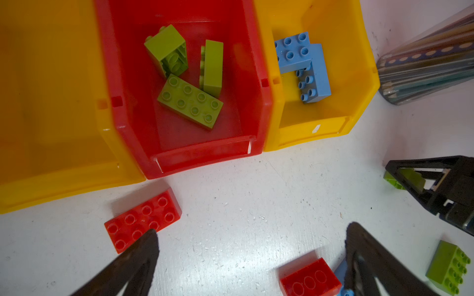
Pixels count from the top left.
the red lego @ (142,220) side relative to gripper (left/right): left
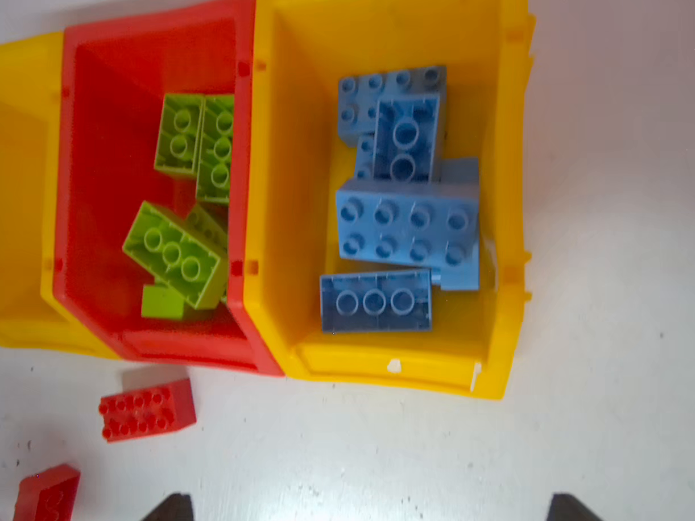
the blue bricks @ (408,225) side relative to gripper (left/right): right
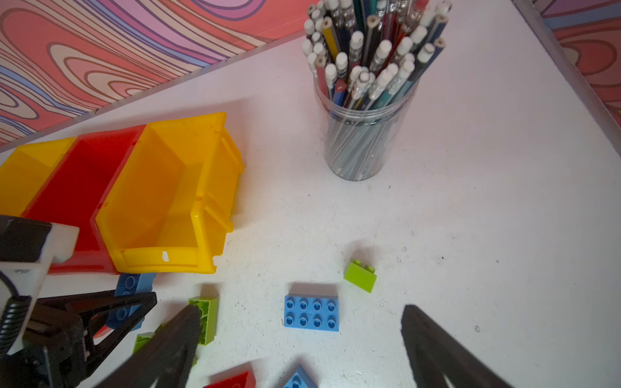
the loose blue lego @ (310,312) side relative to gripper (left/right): right
